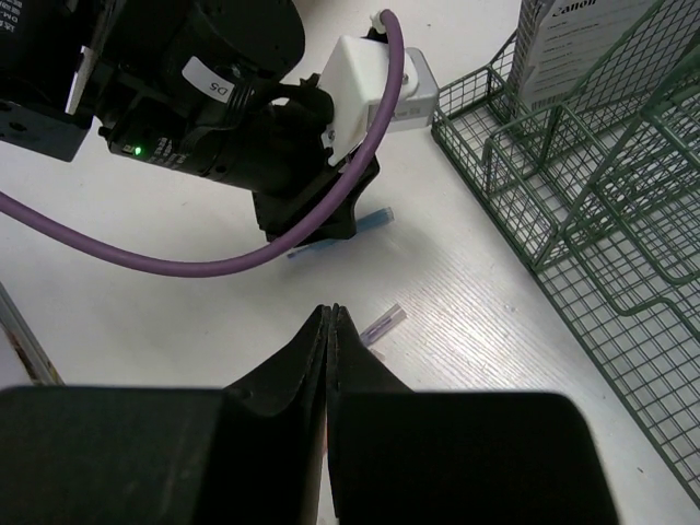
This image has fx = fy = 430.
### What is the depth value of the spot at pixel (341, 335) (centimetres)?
About 11.3 centimetres.

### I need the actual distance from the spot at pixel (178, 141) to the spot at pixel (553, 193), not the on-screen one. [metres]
About 0.313 metres.

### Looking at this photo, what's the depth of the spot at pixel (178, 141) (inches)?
About 8.8 inches.

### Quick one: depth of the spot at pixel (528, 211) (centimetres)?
About 37.9 centimetres.

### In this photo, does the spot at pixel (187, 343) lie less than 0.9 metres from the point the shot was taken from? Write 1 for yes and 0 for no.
1

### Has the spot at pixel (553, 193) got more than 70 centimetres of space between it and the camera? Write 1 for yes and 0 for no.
0

